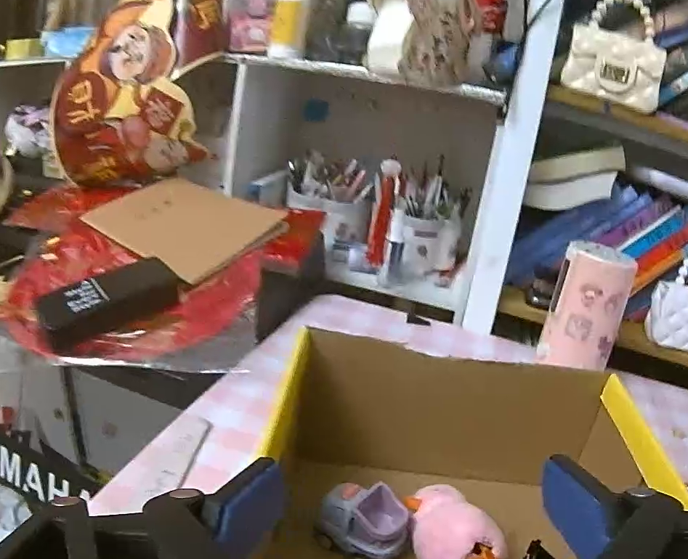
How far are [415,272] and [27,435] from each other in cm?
101.5

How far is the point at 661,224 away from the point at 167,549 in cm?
77.1

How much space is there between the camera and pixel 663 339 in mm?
642

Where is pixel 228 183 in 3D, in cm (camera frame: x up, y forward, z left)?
(15.5, 84.9, 18.6)

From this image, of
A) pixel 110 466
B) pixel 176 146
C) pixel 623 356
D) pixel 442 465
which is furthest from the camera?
pixel 110 466

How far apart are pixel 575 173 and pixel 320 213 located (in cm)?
37.2

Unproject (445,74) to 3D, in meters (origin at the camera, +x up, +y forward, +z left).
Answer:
(0.268, 0.661, -0.124)

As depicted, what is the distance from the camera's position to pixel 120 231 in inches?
27.70

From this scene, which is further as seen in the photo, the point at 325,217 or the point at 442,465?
the point at 325,217

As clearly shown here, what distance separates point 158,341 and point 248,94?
0.453 m

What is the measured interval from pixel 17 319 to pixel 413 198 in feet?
2.057

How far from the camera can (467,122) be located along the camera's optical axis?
0.924 metres

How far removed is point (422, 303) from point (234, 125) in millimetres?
400

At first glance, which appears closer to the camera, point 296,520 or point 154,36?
point 296,520

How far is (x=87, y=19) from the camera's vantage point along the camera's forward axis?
96.8cm

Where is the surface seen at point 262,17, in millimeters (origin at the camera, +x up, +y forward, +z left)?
(416, 783, 138)

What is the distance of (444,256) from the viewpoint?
0.876 metres

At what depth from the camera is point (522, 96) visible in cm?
60.7

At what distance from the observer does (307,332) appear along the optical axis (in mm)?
385

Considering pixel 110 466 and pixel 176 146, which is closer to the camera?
pixel 176 146

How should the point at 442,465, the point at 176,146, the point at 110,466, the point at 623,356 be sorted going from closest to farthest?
the point at 442,465
the point at 623,356
the point at 176,146
the point at 110,466

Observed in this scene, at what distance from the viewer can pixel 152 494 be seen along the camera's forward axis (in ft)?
1.189

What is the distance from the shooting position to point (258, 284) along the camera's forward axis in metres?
0.634
